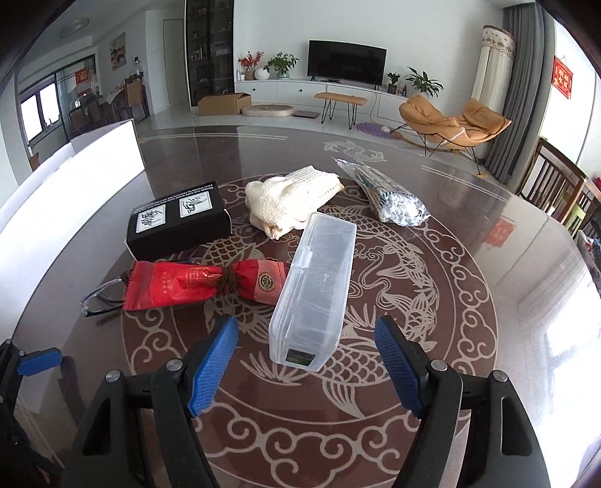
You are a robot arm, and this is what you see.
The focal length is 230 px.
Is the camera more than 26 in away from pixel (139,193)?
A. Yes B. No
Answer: B.
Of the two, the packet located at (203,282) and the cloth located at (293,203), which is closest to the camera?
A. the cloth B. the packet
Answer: B.
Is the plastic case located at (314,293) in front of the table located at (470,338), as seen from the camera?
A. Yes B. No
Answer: A.
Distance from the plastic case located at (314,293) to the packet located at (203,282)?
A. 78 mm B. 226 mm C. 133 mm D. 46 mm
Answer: A.
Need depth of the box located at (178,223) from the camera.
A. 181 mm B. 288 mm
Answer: A.
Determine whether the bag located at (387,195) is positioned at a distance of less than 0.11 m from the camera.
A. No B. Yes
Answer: A.
